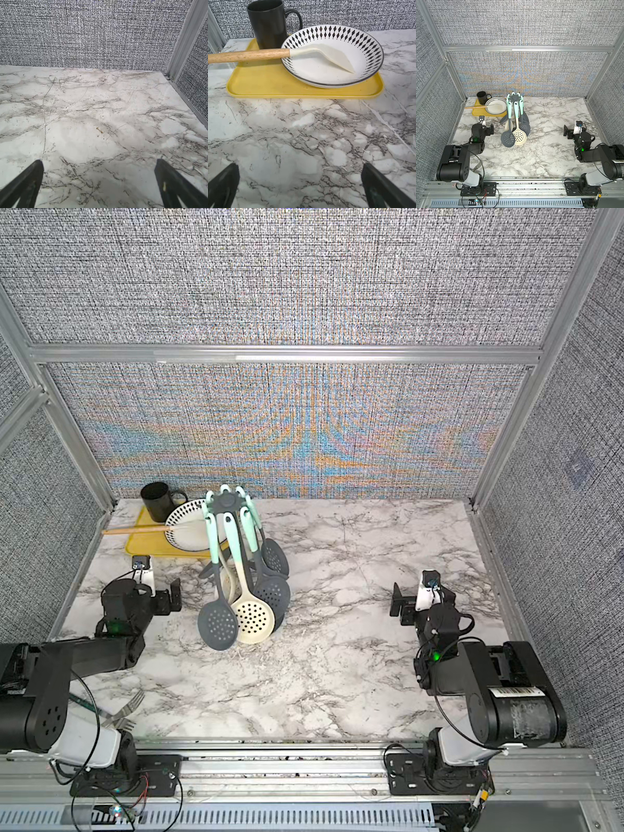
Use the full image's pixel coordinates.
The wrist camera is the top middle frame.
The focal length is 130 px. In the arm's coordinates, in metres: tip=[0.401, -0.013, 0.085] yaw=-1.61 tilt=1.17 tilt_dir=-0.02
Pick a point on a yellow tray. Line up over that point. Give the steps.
Yellow tray: pixel (266, 80)
Where the gripper would land: (301, 185)
Offset right in the image ≈ -0.069 m
Offset up in the image ≈ 0.170 m
Image right, in the arm's axes = (cos(yaw), sin(yaw)) = (cos(-1.61), sin(-1.61)) = (-0.039, -0.999)
Image up, in the arm's axes = (-sin(yaw), cos(yaw)) = (0.999, -0.039)
Move = offset right * image right + offset up * image up = -0.069 * (-0.039, -0.999) + 0.170 * (0.999, -0.039) = (0.173, 0.062) m
Target = tip + move = (0.401, -0.013) + (0.173, 0.062) = (0.574, 0.049) m
Length of the move = sqrt(0.173^2 + 0.062^2) = 0.184 m
Lined up before moving (within 0.02 m)? 0.184 >= 0.02, so no
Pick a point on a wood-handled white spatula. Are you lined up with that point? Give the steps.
Wood-handled white spatula: pixel (240, 55)
Where the gripper would land: (301, 185)
Offset right in the image ≈ -0.114 m
Offset up in the image ≈ 0.197 m
Image right, in the arm's axes = (cos(yaw), sin(yaw)) = (cos(-1.61), sin(-1.61)) = (-0.039, -0.999)
Image up, in the arm's axes = (-sin(yaw), cos(yaw)) = (0.999, -0.039)
Move = offset right * image right + offset up * image up = -0.114 * (-0.039, -0.999) + 0.197 * (0.999, -0.039) = (0.201, 0.106) m
Target = tip + move = (0.401, -0.013) + (0.201, 0.106) = (0.602, 0.093) m
Length of the move = sqrt(0.201^2 + 0.106^2) = 0.227 m
Lined up (within 0.02 m)? 0.227 >= 0.02, so no
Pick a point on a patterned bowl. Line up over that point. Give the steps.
Patterned bowl: pixel (327, 31)
Where the gripper would land: (301, 185)
Offset right in the image ≈ 0.075 m
Offset up in the image ≈ 0.302 m
Image right, in the arm's axes = (cos(yaw), sin(yaw)) = (cos(-1.61), sin(-1.61)) = (-0.039, -0.999)
Image up, in the arm's axes = (-sin(yaw), cos(yaw)) = (0.999, -0.039)
Move = offset right * image right + offset up * image up = 0.075 * (-0.039, -0.999) + 0.302 * (0.999, -0.039) = (0.299, -0.087) m
Target = tip + move = (0.401, -0.013) + (0.299, -0.087) = (0.700, -0.100) m
Length of the move = sqrt(0.299^2 + (-0.087)^2) = 0.311 m
Lined up before moving (within 0.02 m)? 0.311 >= 0.02, so no
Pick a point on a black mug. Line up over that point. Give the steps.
Black mug: pixel (267, 21)
Where the gripper would land: (301, 185)
Offset right in the image ≈ -0.059 m
Offset up in the image ≈ 0.250 m
Image right, in the arm's axes = (cos(yaw), sin(yaw)) = (cos(-1.61), sin(-1.61)) = (-0.039, -0.999)
Image up, in the arm's axes = (-sin(yaw), cos(yaw)) = (0.999, -0.039)
Move = offset right * image right + offset up * image up = -0.059 * (-0.039, -0.999) + 0.250 * (0.999, -0.039) = (0.252, 0.049) m
Target = tip + move = (0.401, -0.013) + (0.252, 0.049) = (0.653, 0.036) m
Length of the move = sqrt(0.252^2 + 0.049^2) = 0.257 m
Lined up before moving (within 0.02 m)? 0.257 >= 0.02, so no
